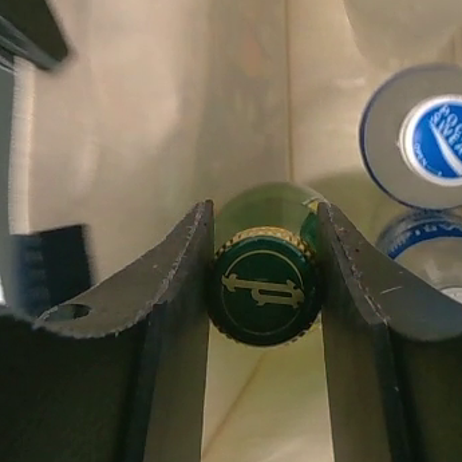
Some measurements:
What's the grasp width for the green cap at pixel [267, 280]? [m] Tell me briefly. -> About 0.019m.
